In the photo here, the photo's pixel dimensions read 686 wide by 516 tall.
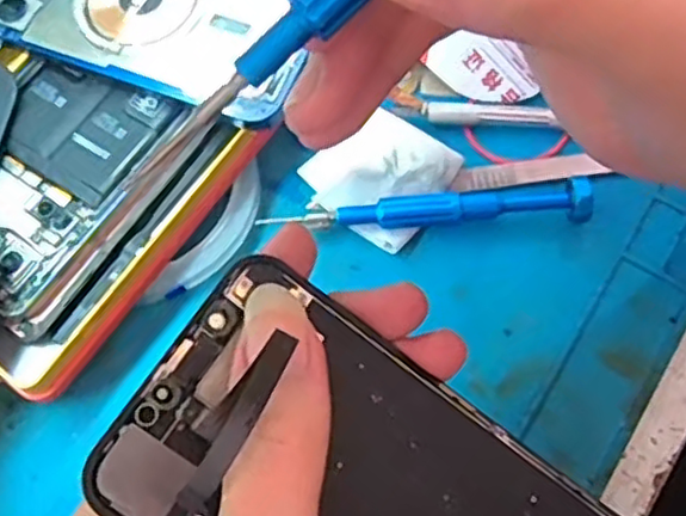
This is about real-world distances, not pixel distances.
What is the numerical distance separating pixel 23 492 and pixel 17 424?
0.024 meters

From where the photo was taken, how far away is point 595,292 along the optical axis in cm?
28.1

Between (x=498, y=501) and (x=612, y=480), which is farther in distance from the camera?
(x=612, y=480)

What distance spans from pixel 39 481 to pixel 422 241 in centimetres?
15.9

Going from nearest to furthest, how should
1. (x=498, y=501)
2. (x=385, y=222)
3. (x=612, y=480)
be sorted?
(x=498, y=501) → (x=612, y=480) → (x=385, y=222)

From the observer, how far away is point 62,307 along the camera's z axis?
274 mm

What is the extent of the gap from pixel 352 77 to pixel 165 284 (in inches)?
5.87

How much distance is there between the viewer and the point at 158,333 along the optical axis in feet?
0.935

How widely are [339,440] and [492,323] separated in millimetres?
112

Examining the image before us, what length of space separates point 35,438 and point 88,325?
0.044 meters

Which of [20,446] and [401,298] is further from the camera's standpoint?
[20,446]

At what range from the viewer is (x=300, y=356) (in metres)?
0.167

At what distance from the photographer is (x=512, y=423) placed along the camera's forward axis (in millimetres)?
266

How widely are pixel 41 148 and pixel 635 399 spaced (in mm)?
235

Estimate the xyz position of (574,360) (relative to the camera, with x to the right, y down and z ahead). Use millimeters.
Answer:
(82, 36, 272)

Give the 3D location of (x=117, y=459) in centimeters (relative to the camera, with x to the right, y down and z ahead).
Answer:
(-4.8, 4.3, 16.6)

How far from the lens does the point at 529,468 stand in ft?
0.656

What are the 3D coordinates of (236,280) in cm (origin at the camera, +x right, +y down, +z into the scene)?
(-2.5, 0.5, 18.4)

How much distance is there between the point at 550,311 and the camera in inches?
11.01

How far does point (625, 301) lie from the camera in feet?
0.919

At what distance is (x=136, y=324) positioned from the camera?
283mm

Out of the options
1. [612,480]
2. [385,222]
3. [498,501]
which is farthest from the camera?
[385,222]

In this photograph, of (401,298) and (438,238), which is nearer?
(401,298)
